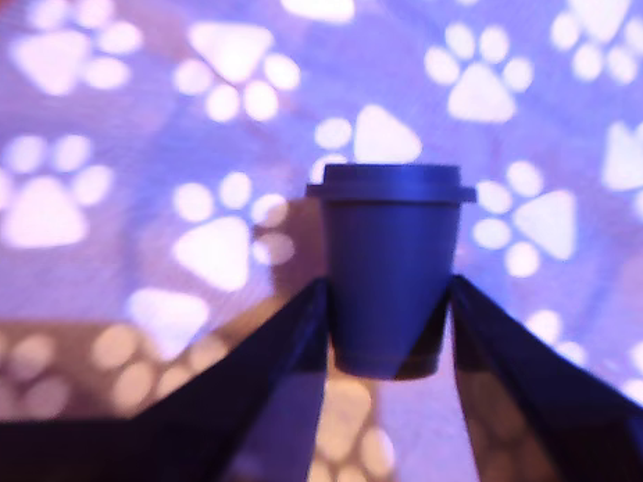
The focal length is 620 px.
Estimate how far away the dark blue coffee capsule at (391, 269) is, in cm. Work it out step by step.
Actual size ≈ 4.1 cm
Endpoints: (391, 164), (391, 378)
Apparent size = 378 - 164 = 214 px
Depth = focal length × actual size / apparent size = 620 × 4.1 / 214 = 11.9 cm
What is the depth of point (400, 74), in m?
0.183
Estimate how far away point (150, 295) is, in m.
0.165
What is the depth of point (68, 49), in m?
0.175
